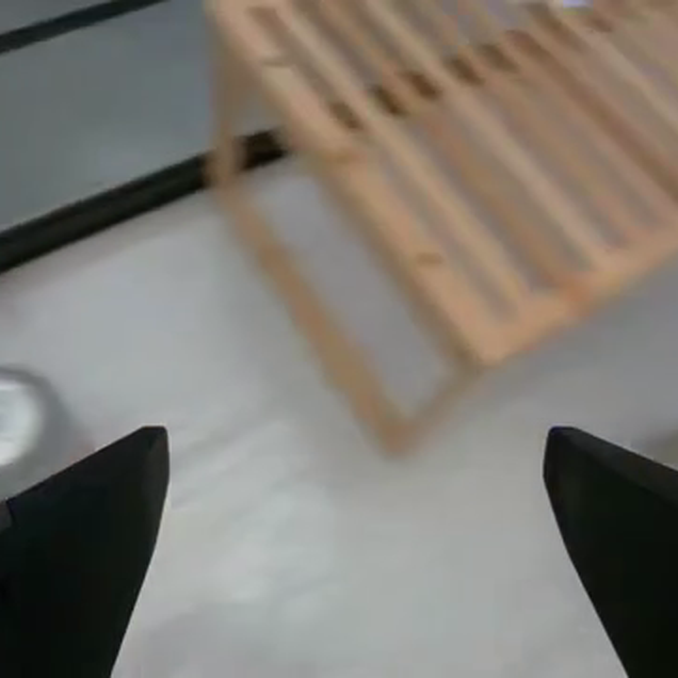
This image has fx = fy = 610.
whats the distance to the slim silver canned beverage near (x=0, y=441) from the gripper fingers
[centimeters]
Approximately 21 cm.

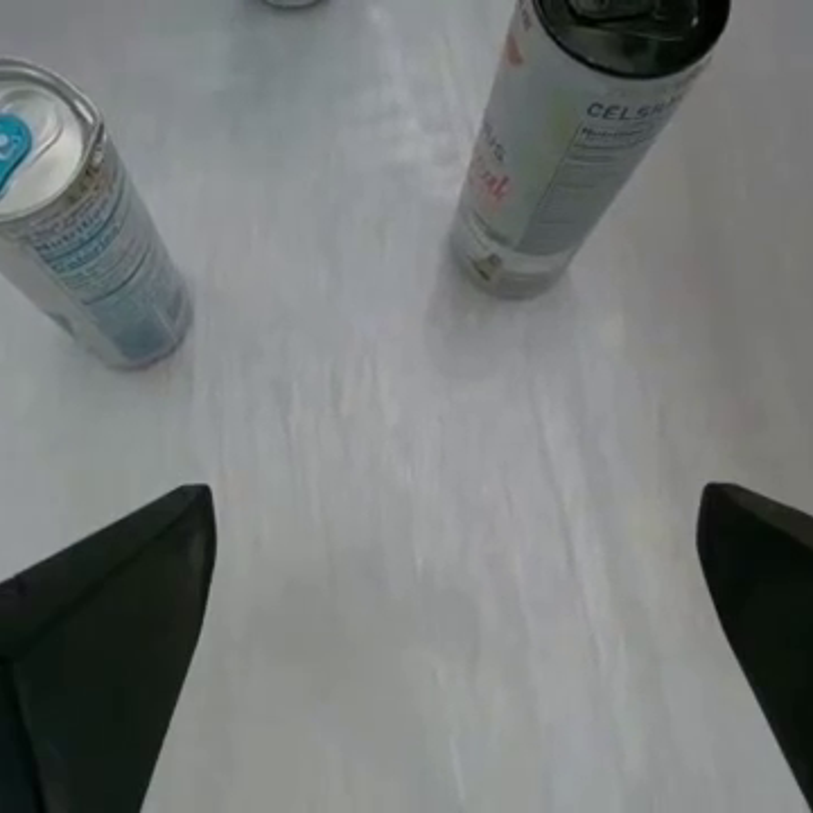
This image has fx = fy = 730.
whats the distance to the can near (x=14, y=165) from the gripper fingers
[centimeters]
Approximately 17 cm.

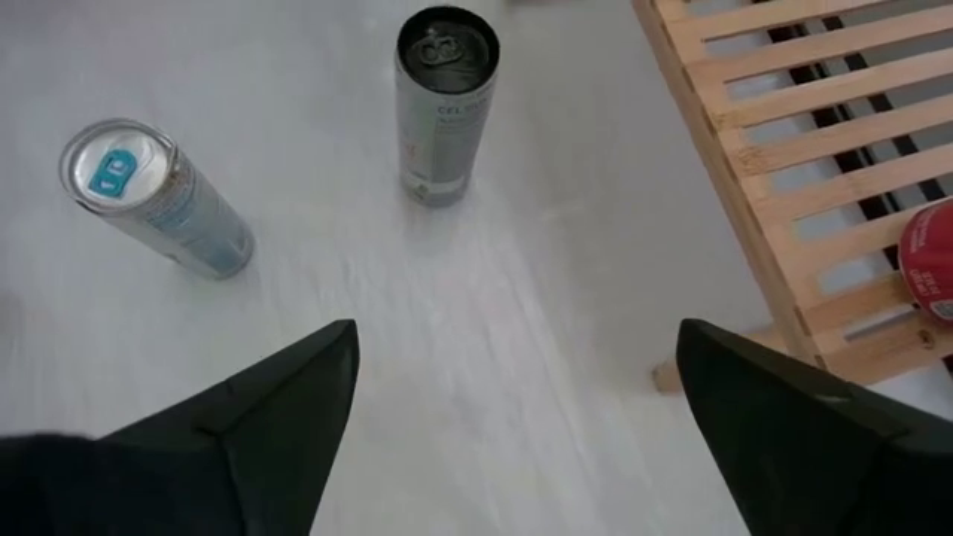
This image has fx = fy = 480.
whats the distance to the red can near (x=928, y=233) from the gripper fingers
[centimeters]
Approximately 24 cm.

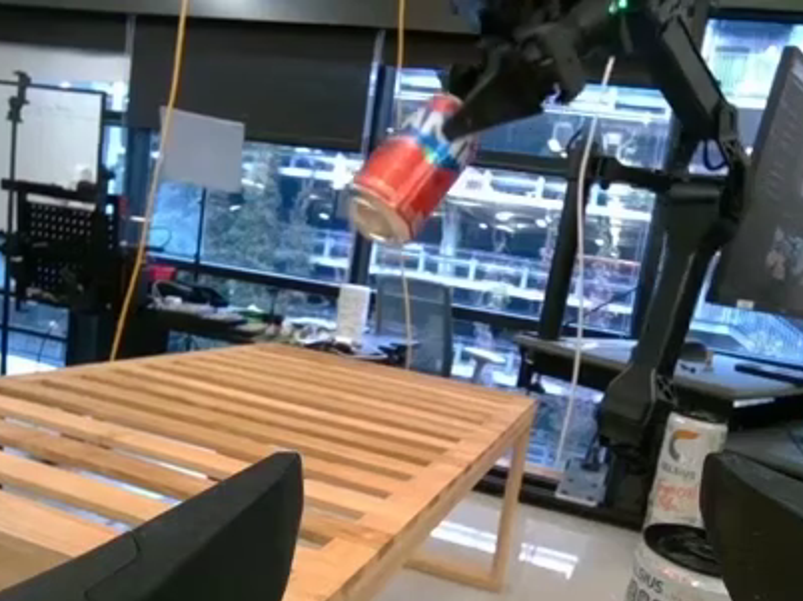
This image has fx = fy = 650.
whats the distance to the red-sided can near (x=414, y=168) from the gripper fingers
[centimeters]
Approximately 42 cm.

